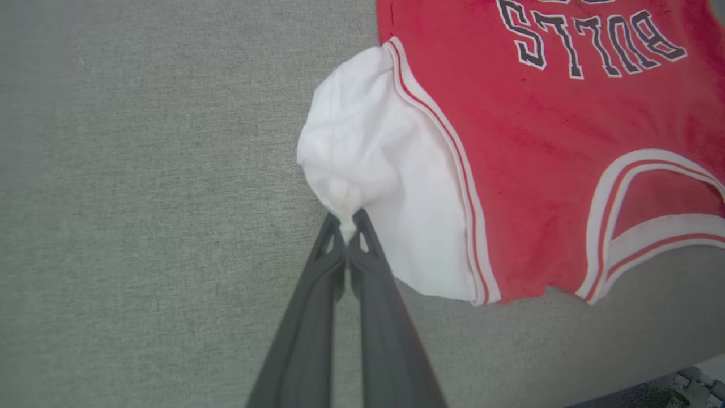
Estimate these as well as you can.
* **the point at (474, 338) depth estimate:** 155 millimeters
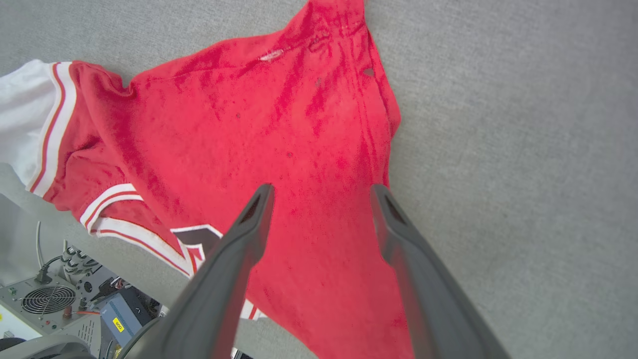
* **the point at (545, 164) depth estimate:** 167 millimeters
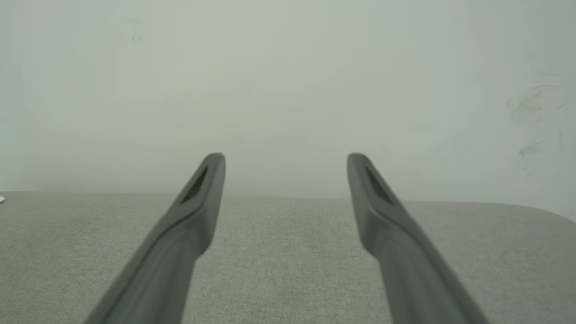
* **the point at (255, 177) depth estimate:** 655 millimeters
